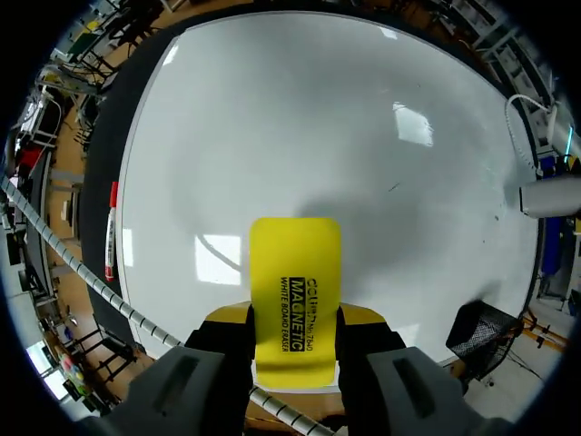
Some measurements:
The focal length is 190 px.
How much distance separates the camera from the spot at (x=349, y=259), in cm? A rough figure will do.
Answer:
The camera is 18 cm from the spot at (x=349, y=259).
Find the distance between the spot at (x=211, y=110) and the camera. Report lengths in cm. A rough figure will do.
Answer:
Depth: 18 cm.
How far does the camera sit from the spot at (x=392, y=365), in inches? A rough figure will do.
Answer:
Maybe 2 in.
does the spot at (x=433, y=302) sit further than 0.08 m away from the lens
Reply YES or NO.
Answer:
YES
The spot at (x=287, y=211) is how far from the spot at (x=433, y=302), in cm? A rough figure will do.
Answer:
approx 21 cm
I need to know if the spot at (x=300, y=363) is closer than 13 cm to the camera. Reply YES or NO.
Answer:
YES
